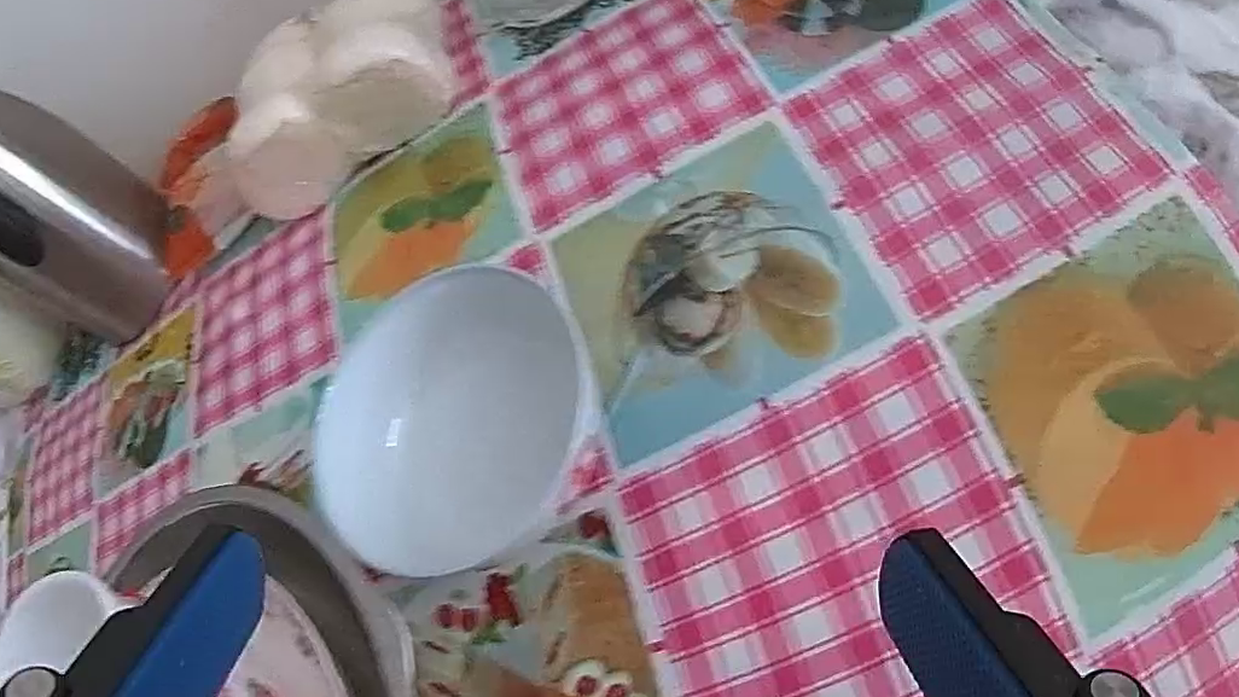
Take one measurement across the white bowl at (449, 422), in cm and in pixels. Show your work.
Real size ≈ 11.5 cm
Edges: (388, 573), (521, 272)
Size in the image = √((521 - 388)² + (573 - 272)²) = 329 px
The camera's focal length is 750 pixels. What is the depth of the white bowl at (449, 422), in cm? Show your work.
Depth = focal length × real size / size in the image = 750 × 11.5 / 329 = 26.2 cm
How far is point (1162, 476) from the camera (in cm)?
17.2
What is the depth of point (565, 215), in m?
0.338
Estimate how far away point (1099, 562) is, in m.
0.172
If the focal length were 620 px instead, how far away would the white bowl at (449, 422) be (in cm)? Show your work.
Depth = focal length × real size / size in the image = 620 × 11.5 / 329 = 21.7 cm
